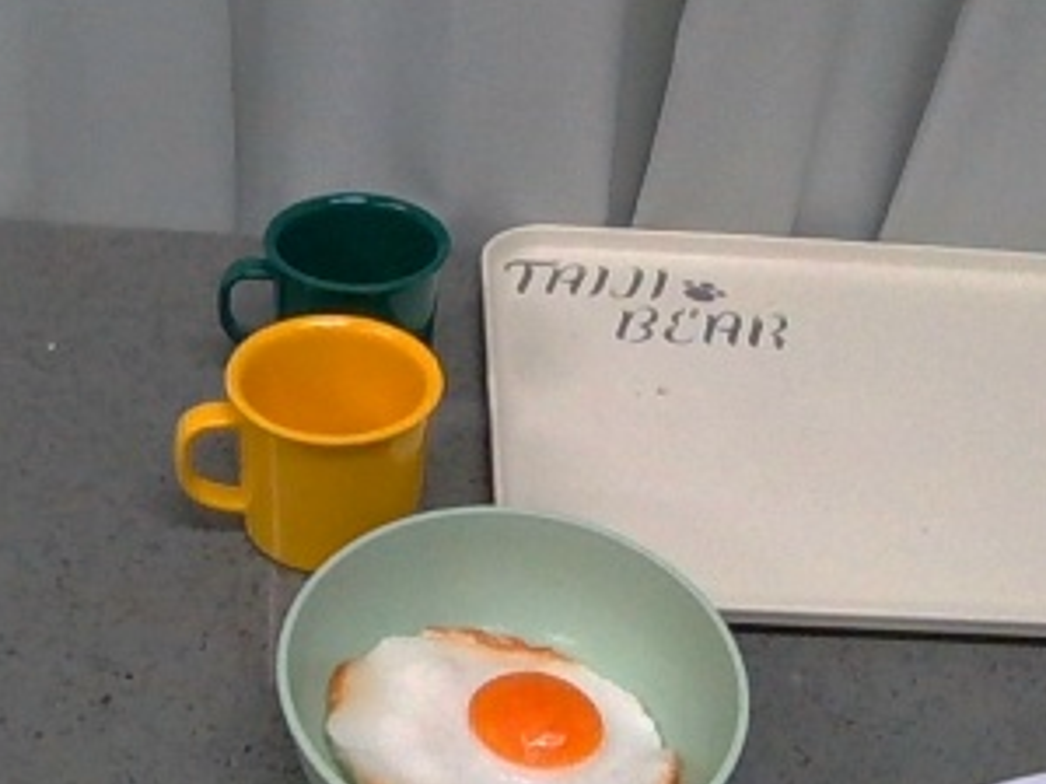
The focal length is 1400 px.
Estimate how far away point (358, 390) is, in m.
0.529
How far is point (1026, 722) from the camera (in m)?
0.472
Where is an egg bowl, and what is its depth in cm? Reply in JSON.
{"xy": [571, 586], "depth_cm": 45.9}
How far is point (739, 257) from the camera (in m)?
0.716
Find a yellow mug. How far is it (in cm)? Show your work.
Position in the image: (330, 393)
Opposite edges: (246, 531), (404, 330)
Size in pixels = sqrt((404 - 246)^2 + (531 - 330)^2) = 256 px
True size ≈ 9.4 cm
Distance from the camera = focal length * true size / size in pixels = 1400 * 9.4 / 256 = 51.4 cm
